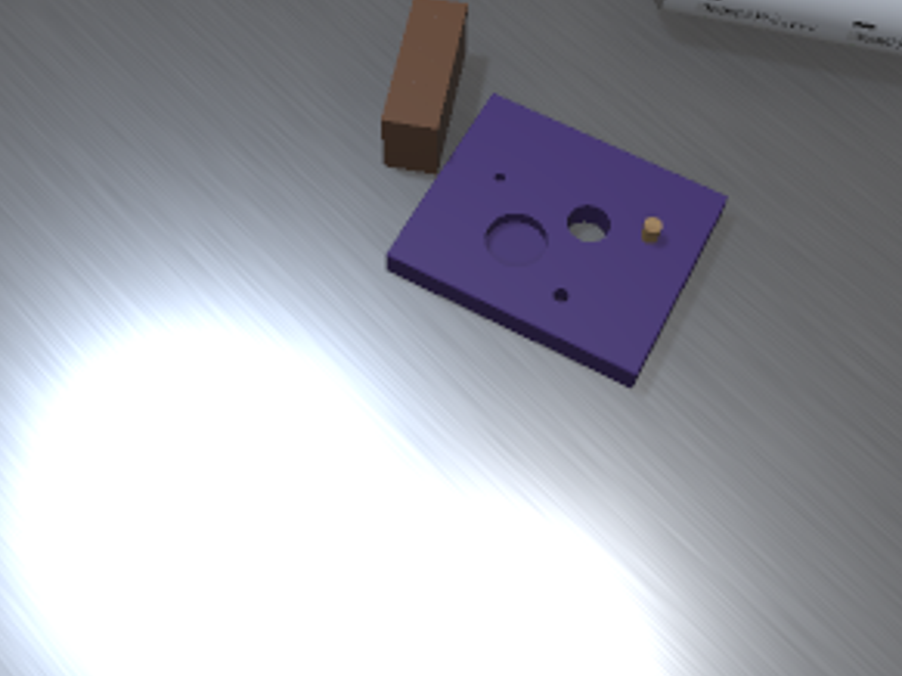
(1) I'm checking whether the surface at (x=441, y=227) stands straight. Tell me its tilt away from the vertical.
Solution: 90°
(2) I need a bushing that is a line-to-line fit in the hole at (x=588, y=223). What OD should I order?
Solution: 16 mm
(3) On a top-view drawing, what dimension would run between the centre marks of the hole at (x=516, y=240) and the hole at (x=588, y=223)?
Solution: 29 mm
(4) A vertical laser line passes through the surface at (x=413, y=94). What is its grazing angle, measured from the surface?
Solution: 90°
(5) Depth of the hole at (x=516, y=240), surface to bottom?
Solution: 6 mm
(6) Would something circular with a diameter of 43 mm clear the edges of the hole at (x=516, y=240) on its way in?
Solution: no
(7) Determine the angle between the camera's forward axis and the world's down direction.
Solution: 27°
